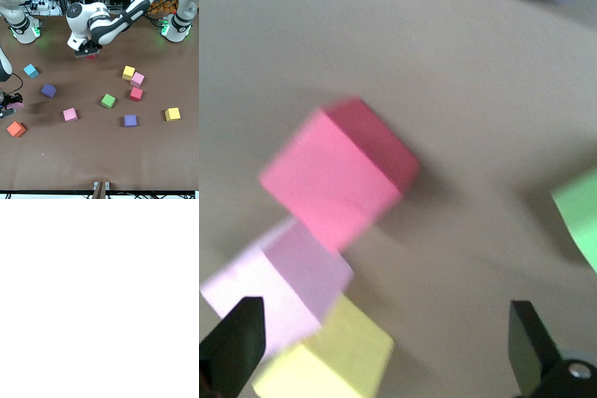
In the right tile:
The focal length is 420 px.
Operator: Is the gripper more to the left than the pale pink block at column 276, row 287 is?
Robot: No.
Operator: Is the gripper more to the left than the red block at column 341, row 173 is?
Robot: No.
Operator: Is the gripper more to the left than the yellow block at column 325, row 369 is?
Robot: No.
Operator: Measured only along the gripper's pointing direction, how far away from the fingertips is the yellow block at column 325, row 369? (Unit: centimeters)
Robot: I'd say 9.1 cm.
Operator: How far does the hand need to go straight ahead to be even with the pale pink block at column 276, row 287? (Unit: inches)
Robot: I'd say 3.3 in.
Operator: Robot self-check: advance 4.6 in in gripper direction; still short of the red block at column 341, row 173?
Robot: No.
